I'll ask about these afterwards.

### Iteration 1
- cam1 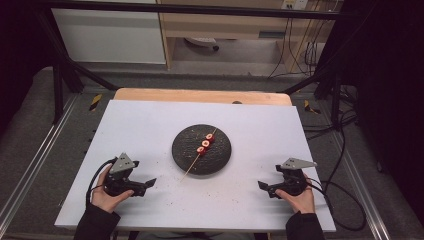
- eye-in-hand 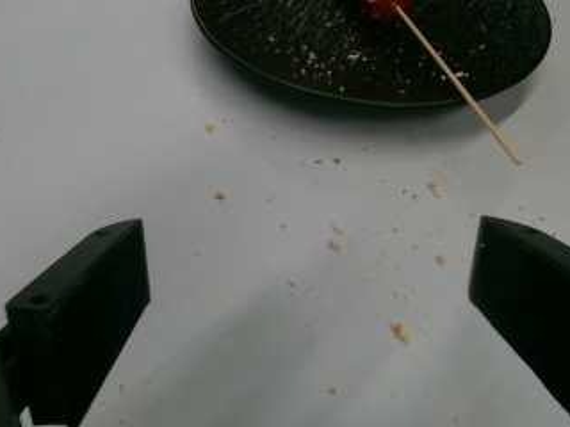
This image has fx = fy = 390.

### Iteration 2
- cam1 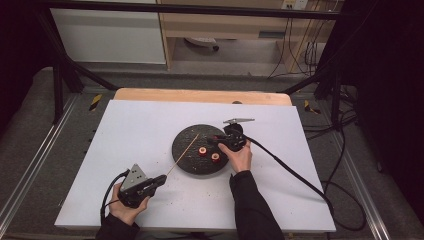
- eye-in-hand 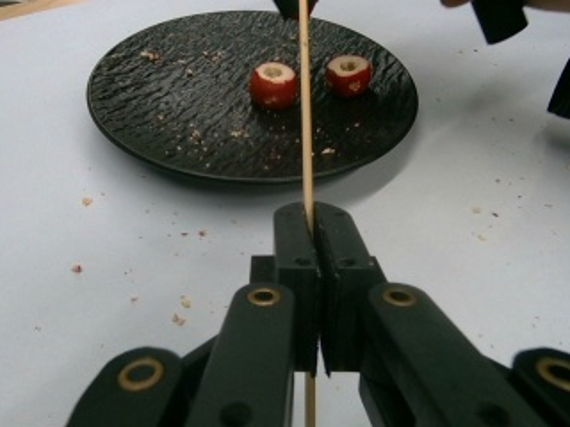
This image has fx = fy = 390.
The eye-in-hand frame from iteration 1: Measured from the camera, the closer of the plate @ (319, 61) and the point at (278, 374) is the point at (278, 374).

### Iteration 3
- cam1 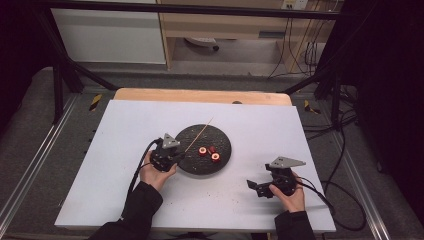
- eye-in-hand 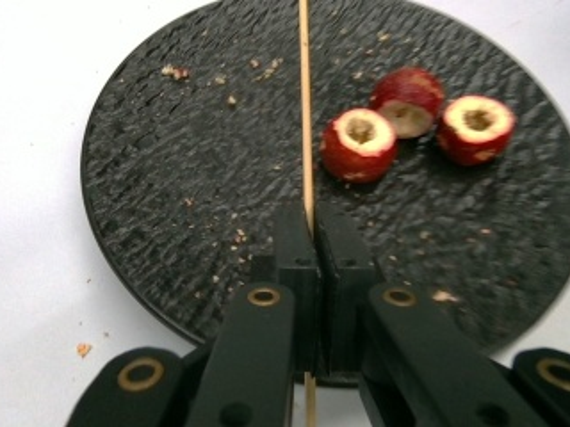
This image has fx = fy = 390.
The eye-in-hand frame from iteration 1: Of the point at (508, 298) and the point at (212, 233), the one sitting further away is the point at (212, 233).
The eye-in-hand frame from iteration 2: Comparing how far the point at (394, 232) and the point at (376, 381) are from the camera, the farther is the point at (394, 232).
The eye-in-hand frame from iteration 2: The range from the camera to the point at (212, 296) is 16.7cm.
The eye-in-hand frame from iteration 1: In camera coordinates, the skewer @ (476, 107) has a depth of 17.3cm.
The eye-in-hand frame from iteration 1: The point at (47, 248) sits 15.1cm from the camera.
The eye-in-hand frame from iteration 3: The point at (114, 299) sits 14.6cm from the camera.
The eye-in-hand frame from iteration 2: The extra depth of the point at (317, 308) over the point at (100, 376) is 2.5cm.
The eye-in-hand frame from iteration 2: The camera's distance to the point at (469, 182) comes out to 22.9cm.
